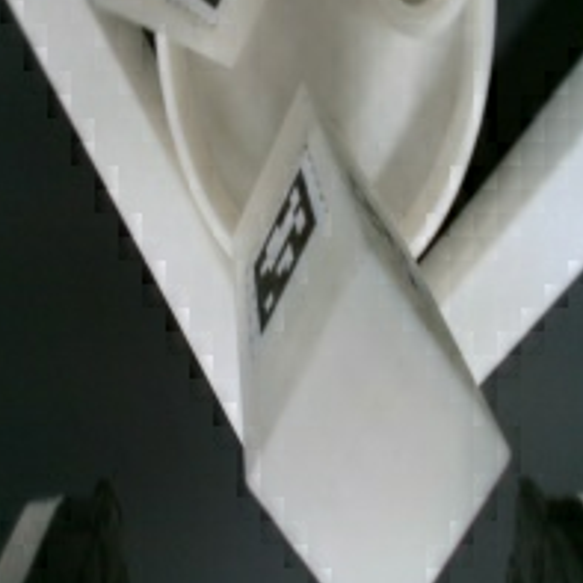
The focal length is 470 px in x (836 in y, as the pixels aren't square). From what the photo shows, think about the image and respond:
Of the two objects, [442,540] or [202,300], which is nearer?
[442,540]

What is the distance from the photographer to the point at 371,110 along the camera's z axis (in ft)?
0.54

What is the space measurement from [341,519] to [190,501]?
0.13 meters

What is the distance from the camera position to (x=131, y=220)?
15.5 centimetres

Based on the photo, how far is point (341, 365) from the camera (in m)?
0.09

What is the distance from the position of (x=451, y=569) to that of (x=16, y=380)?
0.641ft

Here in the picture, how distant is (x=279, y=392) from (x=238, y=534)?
132 millimetres

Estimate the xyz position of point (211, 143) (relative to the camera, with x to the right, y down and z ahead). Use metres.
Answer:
(-0.029, -0.030, 0.167)

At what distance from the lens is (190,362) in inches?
7.75

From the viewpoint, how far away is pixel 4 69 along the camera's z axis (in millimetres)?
180

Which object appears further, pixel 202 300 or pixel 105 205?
pixel 105 205

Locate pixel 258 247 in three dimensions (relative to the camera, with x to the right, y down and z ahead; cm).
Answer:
(-0.9, -0.7, 12.5)

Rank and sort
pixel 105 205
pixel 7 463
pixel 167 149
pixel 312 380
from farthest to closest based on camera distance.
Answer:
1. pixel 7 463
2. pixel 105 205
3. pixel 167 149
4. pixel 312 380

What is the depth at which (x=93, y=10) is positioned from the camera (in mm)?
144

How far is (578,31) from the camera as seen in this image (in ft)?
0.52

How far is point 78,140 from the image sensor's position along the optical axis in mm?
183

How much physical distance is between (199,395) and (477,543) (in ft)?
0.40

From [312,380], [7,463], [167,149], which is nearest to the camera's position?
[312,380]

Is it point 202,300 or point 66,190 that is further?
point 66,190

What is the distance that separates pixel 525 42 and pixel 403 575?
119mm

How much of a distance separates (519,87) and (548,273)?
1.58 inches

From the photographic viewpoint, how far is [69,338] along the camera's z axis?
20.0 centimetres

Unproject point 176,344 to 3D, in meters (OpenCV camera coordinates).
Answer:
(-0.048, 0.013, 0.196)
